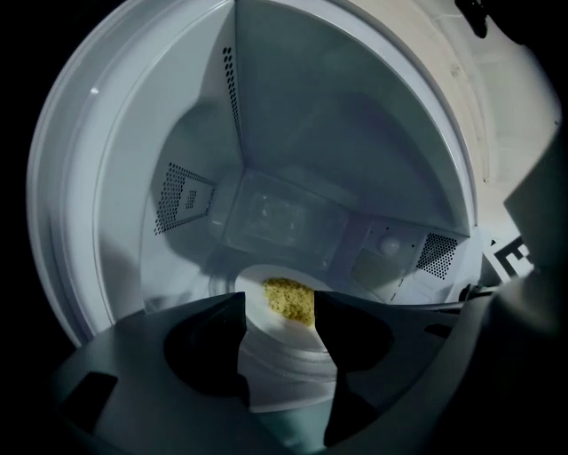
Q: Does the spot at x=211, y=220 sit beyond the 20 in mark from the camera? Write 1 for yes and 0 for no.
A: 0
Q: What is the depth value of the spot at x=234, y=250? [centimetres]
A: 27.1 cm.
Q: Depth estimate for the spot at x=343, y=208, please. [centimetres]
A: I'd say 32.4 cm.
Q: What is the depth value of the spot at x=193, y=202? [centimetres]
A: Roughly 13.2 cm.
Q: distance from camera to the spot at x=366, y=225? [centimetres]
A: It's about 27.0 cm away.
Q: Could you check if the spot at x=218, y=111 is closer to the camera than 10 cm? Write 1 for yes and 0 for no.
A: 1
